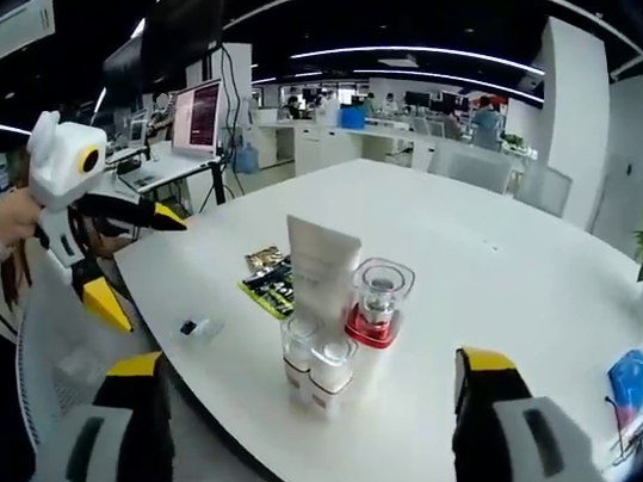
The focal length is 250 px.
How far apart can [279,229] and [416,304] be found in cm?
33.8

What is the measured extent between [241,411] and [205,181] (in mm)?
2281

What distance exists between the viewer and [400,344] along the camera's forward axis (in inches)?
11.55

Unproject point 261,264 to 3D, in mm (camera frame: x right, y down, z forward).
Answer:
(-107, 42, 442)

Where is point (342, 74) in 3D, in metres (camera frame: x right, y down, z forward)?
(0.514, -3.744, 4.754)

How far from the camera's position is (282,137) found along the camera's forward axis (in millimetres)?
3685

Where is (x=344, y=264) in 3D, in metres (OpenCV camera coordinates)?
(0.015, 0.015, 0.163)

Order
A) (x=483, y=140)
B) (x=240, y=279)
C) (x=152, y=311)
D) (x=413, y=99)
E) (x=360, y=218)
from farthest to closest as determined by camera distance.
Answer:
(x=413, y=99) → (x=483, y=140) → (x=360, y=218) → (x=240, y=279) → (x=152, y=311)

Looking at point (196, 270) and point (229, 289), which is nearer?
point (229, 289)

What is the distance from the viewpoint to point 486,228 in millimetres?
590

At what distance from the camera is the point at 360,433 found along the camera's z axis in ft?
0.632

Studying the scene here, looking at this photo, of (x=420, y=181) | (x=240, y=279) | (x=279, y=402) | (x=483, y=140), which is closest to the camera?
(x=279, y=402)

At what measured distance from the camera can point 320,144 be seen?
9.367ft

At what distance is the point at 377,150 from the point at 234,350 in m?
3.437

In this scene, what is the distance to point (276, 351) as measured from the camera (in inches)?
11.18

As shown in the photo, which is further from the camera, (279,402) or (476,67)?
(476,67)

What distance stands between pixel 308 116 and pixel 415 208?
13.041 feet

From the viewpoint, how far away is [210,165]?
636 mm

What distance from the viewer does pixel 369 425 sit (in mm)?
201

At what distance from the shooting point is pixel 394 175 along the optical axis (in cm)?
97.8

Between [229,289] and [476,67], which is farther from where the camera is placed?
[476,67]

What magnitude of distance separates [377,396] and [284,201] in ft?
1.906

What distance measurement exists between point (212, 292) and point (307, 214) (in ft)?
1.080
